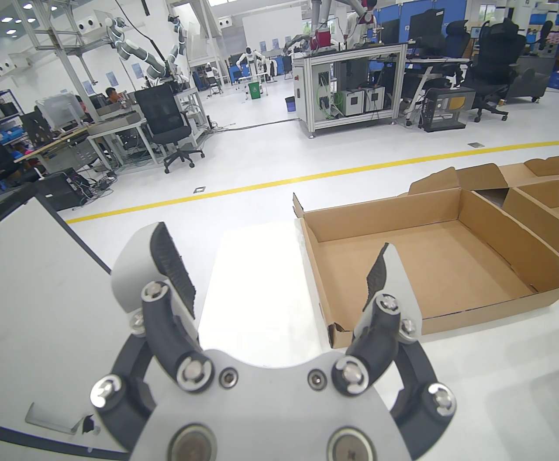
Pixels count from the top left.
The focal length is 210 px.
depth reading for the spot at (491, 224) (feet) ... 1
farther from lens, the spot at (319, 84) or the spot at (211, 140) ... spot at (211, 140)
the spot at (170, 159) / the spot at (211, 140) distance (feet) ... 3
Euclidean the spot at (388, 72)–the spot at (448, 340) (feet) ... 12
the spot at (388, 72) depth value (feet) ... 9
